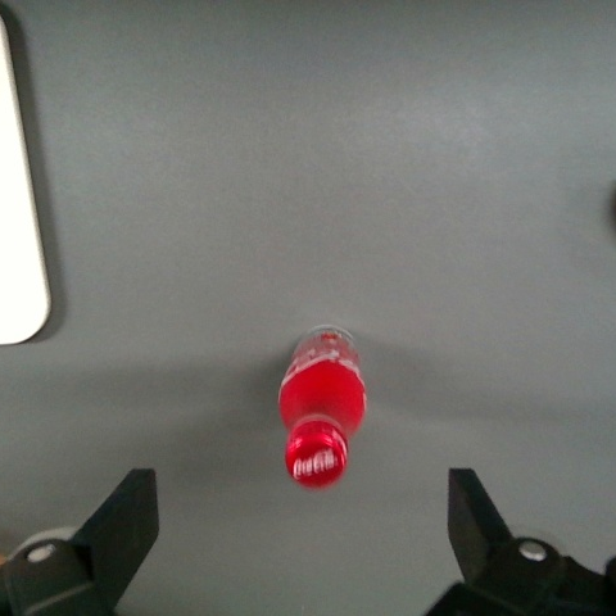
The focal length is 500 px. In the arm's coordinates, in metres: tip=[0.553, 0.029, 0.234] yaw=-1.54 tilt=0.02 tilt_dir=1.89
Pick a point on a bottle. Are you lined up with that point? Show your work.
Bottle: at (324, 397)
Spot straight below the gripper: (315, 369)
Offset right in the image ≈ 0.005 m
Offset up in the image ≈ -0.009 m
Image right, in the arm's axes = (cos(yaw), sin(yaw)) = (cos(-1.54), sin(-1.54)) = (0.031, -1.000)
Image up, in the arm's axes = (-sin(yaw), cos(yaw)) = (1.000, 0.031)
Move = offset right * image right + offset up * image up = 0.005 * (0.031, -1.000) + (-0.009) * (1.000, 0.031) = (-0.009, -0.005) m
New position = tip + move = (0.553, 0.029) + (-0.009, -0.005) = (0.544, 0.024) m
Distance to move = sqrt((-0.009)^2 + (-0.005)^2) = 0.010 m
Lined up (within 0.02 m)? 0.010 < 0.02, so yes
